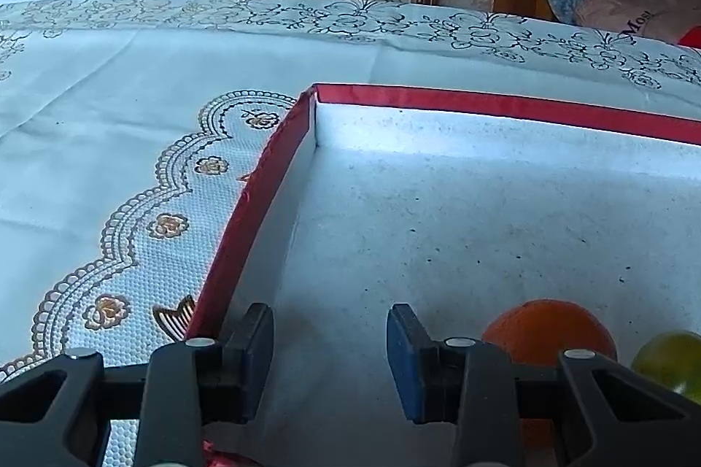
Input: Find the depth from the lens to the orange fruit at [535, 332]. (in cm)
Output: approximately 13.9 centimetres
